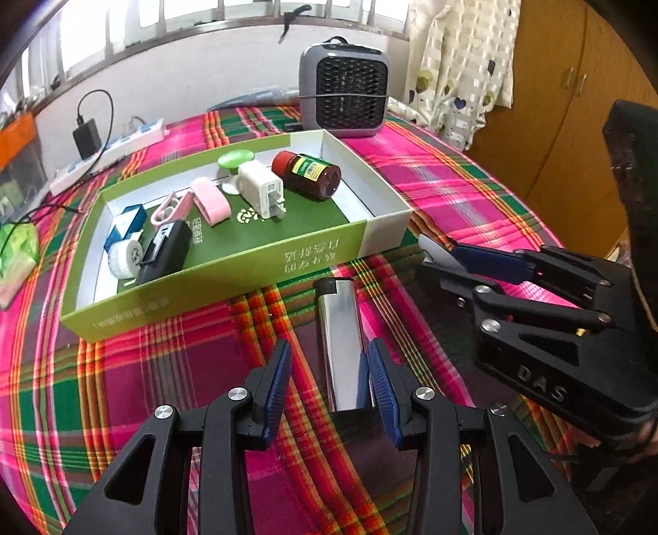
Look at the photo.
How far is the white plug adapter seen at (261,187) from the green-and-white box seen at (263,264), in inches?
My estimate is 2.5 inches.
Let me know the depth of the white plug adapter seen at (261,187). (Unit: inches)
6.5 inches, roughly.
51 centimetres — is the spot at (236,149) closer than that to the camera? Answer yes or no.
Yes.
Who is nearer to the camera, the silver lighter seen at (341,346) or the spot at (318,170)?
The silver lighter seen at (341,346) is closer to the camera.
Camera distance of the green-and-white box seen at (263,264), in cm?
It's about 13.4 centimetres away.
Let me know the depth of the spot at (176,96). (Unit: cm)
Around 40.1 centimetres.
